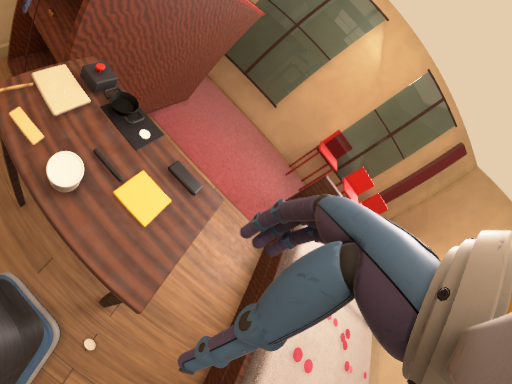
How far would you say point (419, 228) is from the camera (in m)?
2.60

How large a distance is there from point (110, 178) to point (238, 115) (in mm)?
2671

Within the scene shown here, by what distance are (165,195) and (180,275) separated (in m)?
0.92

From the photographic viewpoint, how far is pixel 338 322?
1550mm

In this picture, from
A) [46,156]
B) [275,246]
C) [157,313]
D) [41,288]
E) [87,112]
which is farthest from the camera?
[157,313]

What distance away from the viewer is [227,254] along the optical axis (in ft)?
5.54

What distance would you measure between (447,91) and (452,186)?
1.48 metres

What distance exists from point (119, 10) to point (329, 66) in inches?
101.36

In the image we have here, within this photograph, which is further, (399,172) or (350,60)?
(399,172)

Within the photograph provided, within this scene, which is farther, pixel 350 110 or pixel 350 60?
pixel 350 110

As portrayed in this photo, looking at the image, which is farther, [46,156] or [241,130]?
[241,130]

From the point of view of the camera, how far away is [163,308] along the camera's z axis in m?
1.12

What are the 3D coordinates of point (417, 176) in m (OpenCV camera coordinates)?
(2.351, -0.226, 2.591)

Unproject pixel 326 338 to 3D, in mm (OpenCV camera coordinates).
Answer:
(535, 1111, 1348)

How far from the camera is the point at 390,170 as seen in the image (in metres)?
2.88

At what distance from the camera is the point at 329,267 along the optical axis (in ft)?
0.26

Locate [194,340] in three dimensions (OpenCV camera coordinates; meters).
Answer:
(-0.388, 0.937, 1.128)

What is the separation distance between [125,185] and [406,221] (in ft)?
12.07

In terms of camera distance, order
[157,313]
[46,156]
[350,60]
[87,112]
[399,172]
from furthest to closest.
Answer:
[399,172] > [350,60] > [157,313] > [87,112] > [46,156]

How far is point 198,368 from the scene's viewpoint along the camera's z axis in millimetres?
103

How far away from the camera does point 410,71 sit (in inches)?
81.45

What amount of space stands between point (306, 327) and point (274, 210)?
0.363 feet

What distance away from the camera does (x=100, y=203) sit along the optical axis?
46.0 centimetres
